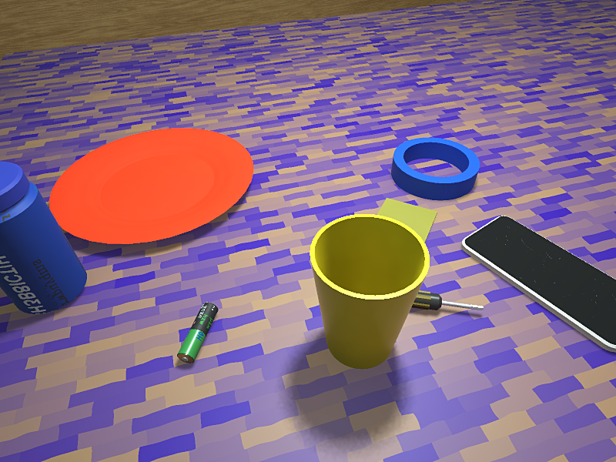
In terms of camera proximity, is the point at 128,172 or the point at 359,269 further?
the point at 128,172

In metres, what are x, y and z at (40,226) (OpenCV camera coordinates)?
(-0.208, -0.003, 0.316)

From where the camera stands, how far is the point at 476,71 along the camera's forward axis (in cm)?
73.6

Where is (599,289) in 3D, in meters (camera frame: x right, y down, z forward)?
(0.255, 0.051, 0.355)

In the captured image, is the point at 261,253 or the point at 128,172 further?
the point at 128,172

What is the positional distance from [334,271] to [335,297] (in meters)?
0.06

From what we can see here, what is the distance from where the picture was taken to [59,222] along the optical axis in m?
0.43

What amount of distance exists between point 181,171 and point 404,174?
0.901 feet

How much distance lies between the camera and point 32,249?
0.32 meters

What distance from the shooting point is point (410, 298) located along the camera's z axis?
0.823 ft

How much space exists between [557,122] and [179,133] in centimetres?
54.2

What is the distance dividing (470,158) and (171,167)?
369mm

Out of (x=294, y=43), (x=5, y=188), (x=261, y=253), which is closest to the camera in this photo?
(x=5, y=188)

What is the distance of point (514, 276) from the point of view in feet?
1.21

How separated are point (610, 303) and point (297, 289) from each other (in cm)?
26.7

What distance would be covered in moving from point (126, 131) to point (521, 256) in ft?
1.79

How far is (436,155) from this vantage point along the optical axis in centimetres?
52.4

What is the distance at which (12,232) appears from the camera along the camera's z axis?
0.981 feet

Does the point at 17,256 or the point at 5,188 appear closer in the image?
the point at 5,188

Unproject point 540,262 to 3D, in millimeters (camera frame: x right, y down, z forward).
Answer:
(217, 29, 380)

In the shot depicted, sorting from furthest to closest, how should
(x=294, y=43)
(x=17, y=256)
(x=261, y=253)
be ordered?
(x=294, y=43) → (x=261, y=253) → (x=17, y=256)

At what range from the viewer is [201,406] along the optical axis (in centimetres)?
29.5

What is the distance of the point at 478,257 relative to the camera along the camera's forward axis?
0.39 meters
